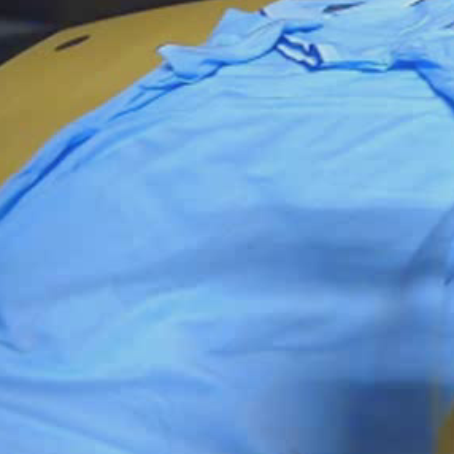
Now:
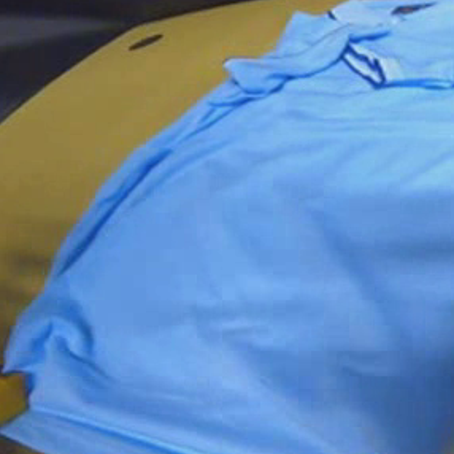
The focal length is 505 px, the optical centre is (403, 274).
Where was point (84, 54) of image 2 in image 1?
[8, 57]
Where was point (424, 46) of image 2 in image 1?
[358, 37]
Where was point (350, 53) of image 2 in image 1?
[283, 43]
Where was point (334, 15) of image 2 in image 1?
[266, 12]
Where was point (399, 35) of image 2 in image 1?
[332, 28]
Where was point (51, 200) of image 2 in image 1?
out of view
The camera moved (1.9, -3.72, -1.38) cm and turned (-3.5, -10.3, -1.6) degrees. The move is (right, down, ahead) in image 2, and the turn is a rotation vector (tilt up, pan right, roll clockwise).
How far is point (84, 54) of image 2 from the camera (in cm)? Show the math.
Same point in image 1: (8, 57)
Lens distortion: too large to triangulate
Depth by eye ≈ 67.0 cm
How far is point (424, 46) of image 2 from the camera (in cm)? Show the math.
Same point in image 1: (358, 37)
Lens distortion: too large to triangulate
Depth by eye ≈ 40.3 cm
